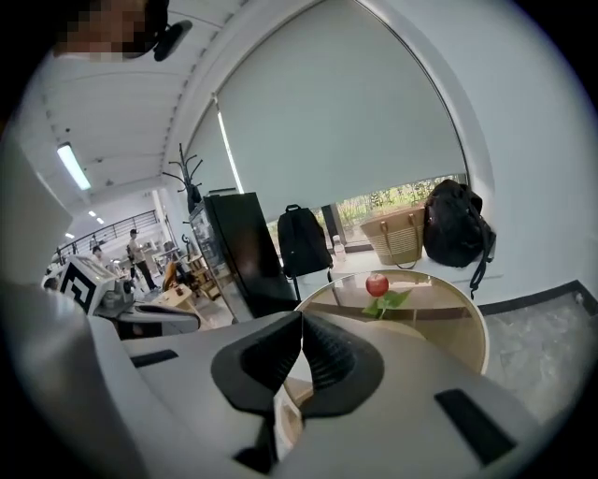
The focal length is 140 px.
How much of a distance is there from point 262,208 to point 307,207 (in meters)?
0.516

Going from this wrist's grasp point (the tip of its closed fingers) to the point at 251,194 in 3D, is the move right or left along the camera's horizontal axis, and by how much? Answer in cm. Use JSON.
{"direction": "left", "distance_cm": 36.9}

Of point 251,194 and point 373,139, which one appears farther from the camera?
point 251,194

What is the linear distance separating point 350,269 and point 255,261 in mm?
628

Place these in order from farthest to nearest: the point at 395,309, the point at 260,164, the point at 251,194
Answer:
1. the point at 260,164
2. the point at 251,194
3. the point at 395,309

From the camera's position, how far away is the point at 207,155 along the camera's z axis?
1605mm

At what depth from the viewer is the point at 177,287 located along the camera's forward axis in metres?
1.146

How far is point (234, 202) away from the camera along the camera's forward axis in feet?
2.853

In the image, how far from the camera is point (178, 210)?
2.519 meters

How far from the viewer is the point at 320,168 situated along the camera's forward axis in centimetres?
91.8

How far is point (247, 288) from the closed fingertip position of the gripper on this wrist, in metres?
0.861

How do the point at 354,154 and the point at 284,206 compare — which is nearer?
the point at 354,154

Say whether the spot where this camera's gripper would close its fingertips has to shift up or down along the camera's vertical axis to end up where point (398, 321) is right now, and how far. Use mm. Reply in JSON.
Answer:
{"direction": "down", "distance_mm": 187}

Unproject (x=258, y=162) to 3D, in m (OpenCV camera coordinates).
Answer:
(-0.406, -0.722, 1.186)

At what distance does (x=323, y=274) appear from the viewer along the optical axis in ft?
3.098

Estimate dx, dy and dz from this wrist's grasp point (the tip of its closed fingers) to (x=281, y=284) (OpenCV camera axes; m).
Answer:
(-0.160, 0.304, 1.008)

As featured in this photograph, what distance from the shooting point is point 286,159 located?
1.030 m

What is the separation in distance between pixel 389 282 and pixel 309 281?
24.57 inches

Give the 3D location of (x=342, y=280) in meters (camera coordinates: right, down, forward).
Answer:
(0.194, 0.192, 0.665)

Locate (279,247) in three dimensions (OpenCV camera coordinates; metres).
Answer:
(-0.170, 0.052, 1.060)

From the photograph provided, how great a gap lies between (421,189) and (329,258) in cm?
72.7

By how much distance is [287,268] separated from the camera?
3.285 ft

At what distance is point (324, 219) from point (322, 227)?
2.75 inches

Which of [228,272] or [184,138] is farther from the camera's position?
[184,138]

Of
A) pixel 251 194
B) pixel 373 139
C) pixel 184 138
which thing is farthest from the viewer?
pixel 184 138

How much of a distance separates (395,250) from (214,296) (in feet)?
7.958

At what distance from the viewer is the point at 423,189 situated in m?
0.666
